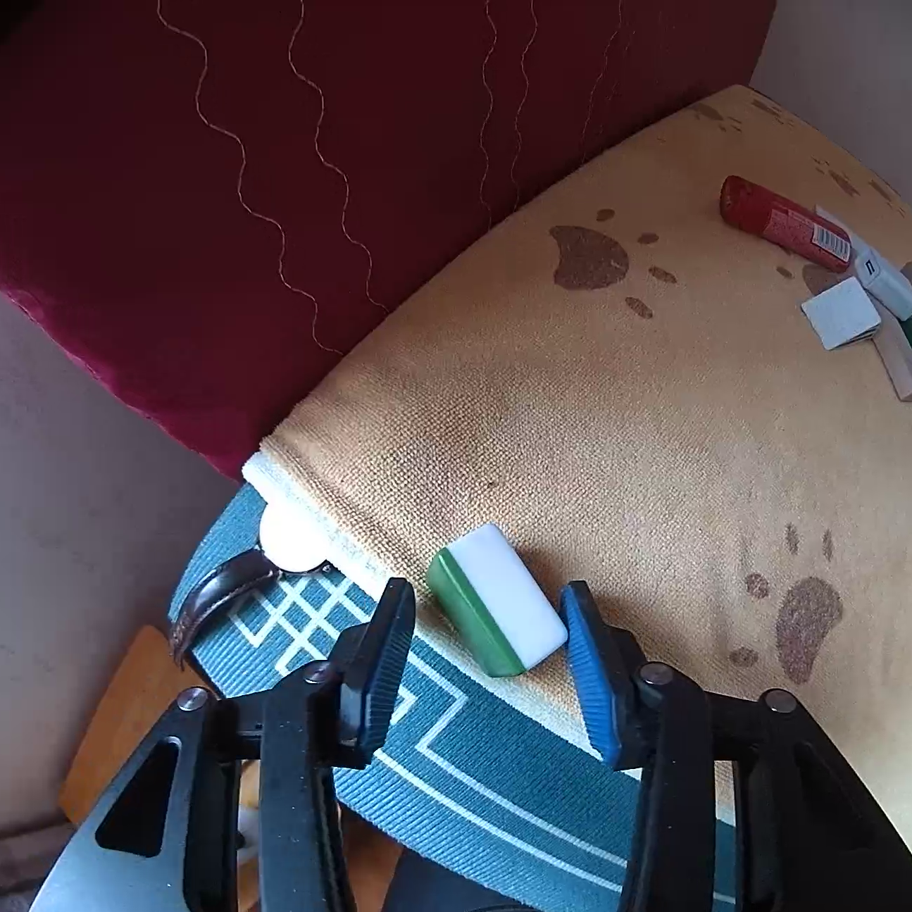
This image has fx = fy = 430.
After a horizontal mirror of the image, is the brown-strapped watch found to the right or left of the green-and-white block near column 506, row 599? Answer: Right.
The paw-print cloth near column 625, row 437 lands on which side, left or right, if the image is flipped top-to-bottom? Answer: Right.
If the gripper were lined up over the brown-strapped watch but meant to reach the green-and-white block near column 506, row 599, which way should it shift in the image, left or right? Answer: Right.
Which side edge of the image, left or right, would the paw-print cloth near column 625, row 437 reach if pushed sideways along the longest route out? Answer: Left.
